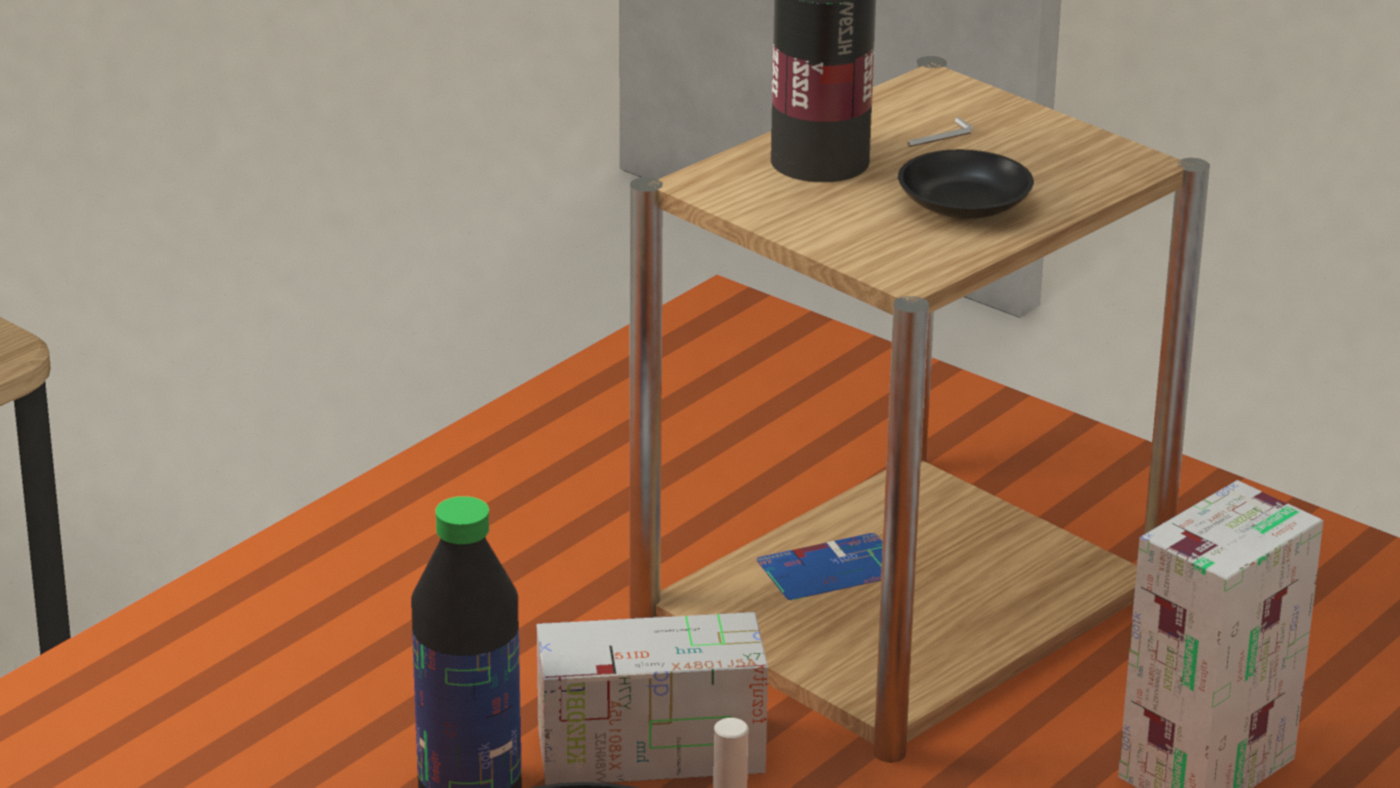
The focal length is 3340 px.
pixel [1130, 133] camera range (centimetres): 426
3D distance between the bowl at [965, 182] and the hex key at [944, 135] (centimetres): 7
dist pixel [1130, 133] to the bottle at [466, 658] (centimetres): 252
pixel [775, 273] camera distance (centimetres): 392
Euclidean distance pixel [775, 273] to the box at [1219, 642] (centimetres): 206
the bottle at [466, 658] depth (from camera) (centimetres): 189
